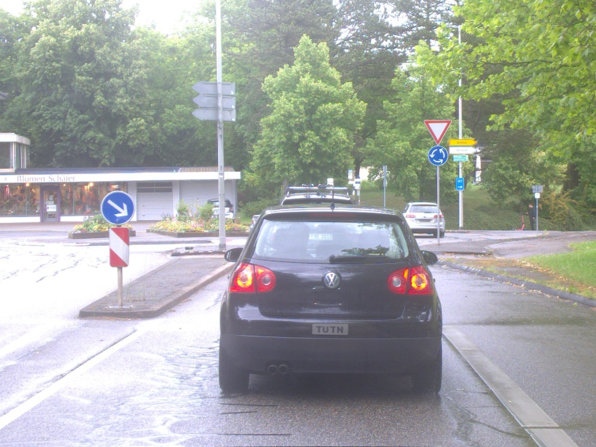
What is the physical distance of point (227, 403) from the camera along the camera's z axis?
9542 millimetres

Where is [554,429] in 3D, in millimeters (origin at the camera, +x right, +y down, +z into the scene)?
(1737, 1383, 8610)

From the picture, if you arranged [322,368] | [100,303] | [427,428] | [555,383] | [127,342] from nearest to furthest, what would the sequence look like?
1. [427,428]
2. [322,368]
3. [555,383]
4. [127,342]
5. [100,303]

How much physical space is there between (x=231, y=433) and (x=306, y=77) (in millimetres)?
66794

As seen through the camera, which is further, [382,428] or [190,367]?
[190,367]

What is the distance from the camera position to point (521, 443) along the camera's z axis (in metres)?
8.07

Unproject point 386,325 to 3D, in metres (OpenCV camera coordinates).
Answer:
(0.64, 0.73, 9.19)

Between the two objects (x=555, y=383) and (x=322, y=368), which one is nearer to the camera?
(x=322, y=368)

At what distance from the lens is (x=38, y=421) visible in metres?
8.71

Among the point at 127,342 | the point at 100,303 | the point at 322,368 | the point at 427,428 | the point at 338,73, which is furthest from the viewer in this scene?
the point at 338,73

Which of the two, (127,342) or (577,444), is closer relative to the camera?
(577,444)

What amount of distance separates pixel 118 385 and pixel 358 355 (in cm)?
228

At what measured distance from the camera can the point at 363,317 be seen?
921 centimetres

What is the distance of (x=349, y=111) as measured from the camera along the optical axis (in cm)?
7168

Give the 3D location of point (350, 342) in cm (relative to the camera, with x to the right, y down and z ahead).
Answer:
(38, 85, 920)

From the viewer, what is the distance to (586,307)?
1886cm

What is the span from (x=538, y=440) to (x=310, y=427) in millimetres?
1553

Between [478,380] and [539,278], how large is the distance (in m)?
12.4

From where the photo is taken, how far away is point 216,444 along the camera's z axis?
828cm

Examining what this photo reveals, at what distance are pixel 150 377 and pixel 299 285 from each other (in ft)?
7.34

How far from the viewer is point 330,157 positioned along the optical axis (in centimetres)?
7251

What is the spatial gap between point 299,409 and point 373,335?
0.86 m

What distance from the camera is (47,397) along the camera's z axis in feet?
31.9
